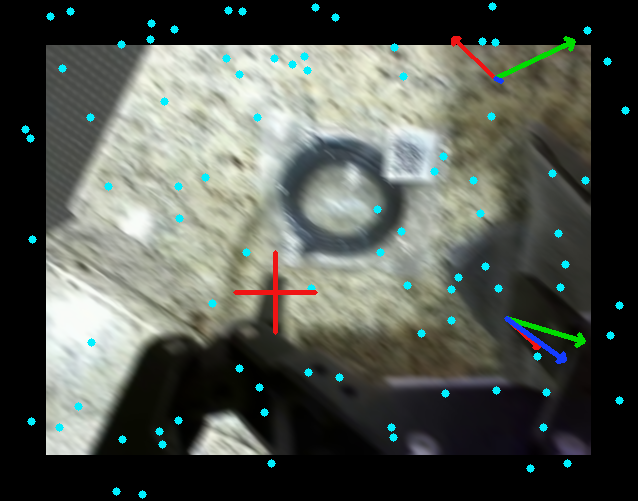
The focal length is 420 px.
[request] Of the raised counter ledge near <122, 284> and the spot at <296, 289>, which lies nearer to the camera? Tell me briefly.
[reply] The raised counter ledge near <122, 284>, it seems.
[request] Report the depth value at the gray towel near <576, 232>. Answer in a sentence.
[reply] The depth is 0.385 m.
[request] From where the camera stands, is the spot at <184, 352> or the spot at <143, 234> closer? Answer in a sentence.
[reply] The spot at <184, 352> is nearer.
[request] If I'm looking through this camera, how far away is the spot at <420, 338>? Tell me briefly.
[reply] Looks like 0.522 m.
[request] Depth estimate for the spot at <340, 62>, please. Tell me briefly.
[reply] Roughly 0.400 m.
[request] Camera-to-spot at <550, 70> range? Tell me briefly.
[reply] 0.387 m from the camera.
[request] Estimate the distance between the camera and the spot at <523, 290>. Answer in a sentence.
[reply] The spot at <523, 290> sits about 0.151 m away.
